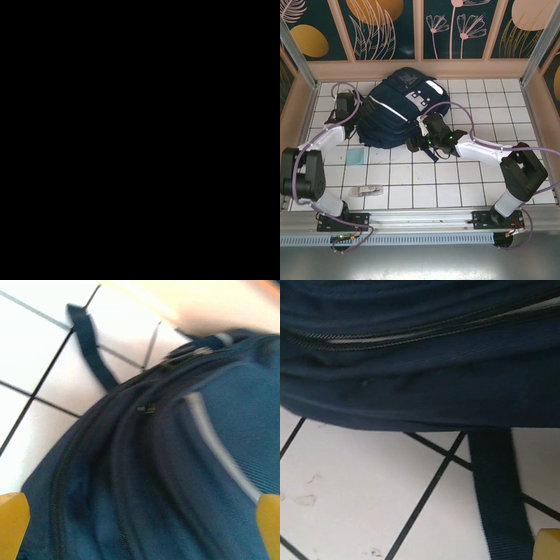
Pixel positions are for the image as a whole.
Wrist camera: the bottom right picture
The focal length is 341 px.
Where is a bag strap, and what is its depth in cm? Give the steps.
Pixel: (506, 533)
Endpoints: (485, 536), (529, 526)
Size in the image = √((529 − 485)² + (536 − 526)²) = 45 px
Physical size ≈ 2.3 cm
Distance = focal length × physical size ÷ size in the image = 341 × 2.3 ÷ 45 = 17.4 cm
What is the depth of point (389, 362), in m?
0.131
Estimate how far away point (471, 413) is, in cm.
13.5
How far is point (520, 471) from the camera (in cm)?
18.2
